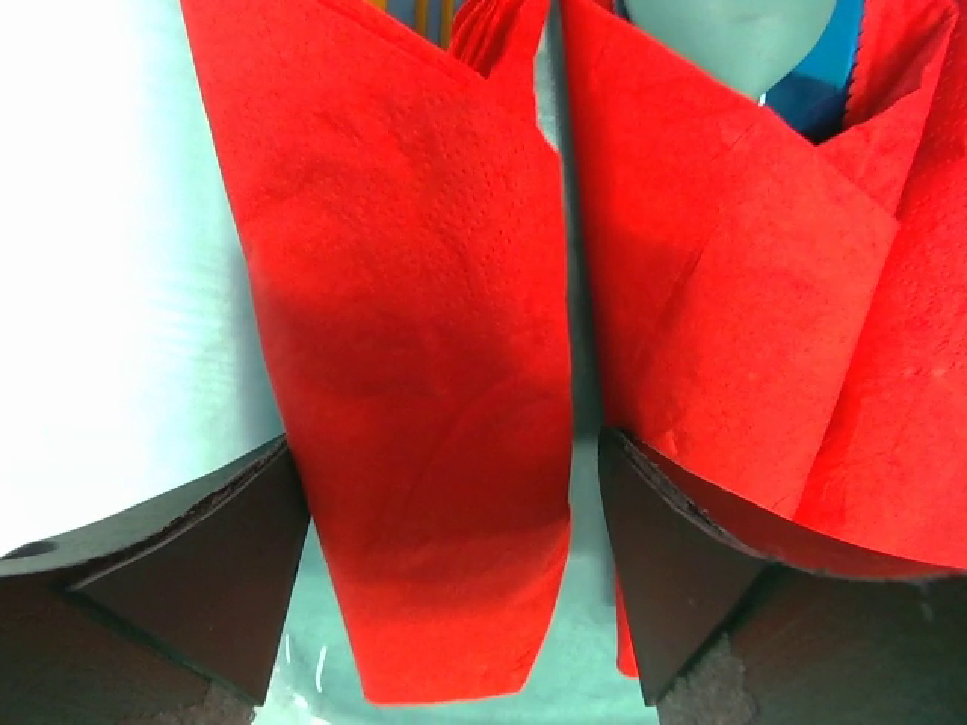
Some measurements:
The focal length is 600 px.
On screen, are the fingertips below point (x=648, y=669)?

nope

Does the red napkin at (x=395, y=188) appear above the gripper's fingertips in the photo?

yep

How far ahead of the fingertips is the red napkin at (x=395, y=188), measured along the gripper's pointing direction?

0.7 centimeters

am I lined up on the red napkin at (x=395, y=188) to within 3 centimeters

nope

